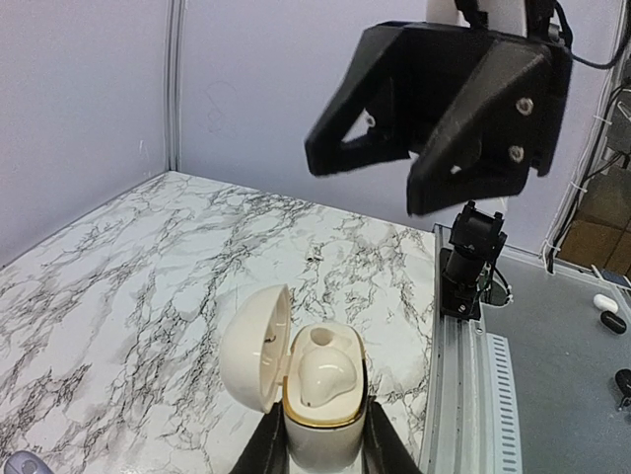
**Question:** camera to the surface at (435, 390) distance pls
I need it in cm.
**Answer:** 36.1 cm

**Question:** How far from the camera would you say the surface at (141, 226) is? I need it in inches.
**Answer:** 22.9 in

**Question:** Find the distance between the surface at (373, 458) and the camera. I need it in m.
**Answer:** 0.068 m

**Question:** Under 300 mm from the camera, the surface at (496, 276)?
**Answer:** No

